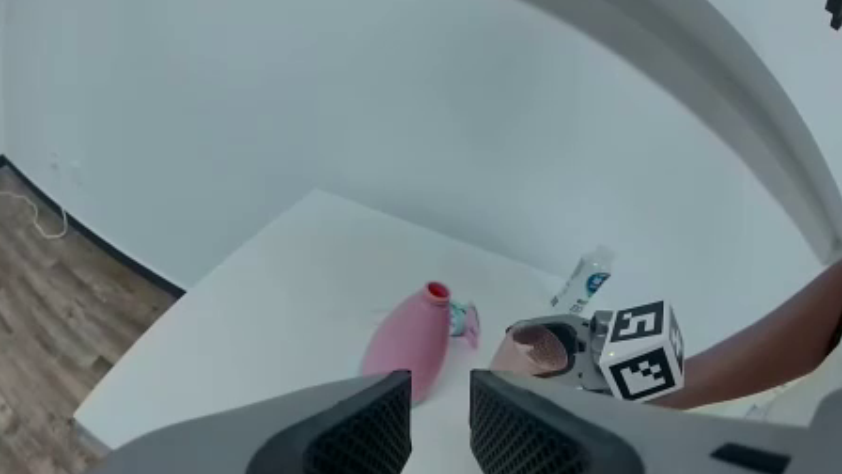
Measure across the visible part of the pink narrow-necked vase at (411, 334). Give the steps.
Real size: about 6.5 cm
Opposite edges: (386, 320), (445, 353)
Size in pixels = sqrt((445 - 386)^2 + (353 - 320)^2) = 68 px
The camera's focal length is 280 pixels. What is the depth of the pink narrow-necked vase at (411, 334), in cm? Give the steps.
Depth = focal length * real size / size in pixels = 280 * 6.5 / 68 = 26.8 cm
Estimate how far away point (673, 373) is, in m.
0.20
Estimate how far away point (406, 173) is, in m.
0.68
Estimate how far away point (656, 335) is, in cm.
20.5
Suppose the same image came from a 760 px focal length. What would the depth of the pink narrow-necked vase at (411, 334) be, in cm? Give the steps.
Depth = focal length * real size / size in pixels = 760 * 6.5 / 68 = 72.6 cm
